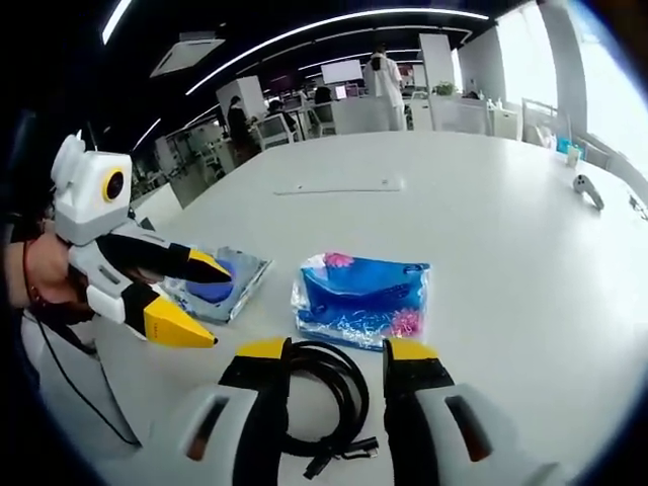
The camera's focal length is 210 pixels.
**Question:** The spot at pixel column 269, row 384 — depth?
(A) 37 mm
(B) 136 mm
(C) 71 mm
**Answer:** C

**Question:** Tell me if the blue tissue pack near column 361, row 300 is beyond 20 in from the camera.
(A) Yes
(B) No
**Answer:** B

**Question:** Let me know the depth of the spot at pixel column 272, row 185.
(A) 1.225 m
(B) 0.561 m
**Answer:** B

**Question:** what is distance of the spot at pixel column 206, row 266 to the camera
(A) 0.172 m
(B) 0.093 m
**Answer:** A

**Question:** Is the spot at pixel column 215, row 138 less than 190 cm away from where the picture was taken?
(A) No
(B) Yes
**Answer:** A

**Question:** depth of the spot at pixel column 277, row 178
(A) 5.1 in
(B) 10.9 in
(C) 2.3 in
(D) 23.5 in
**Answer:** D

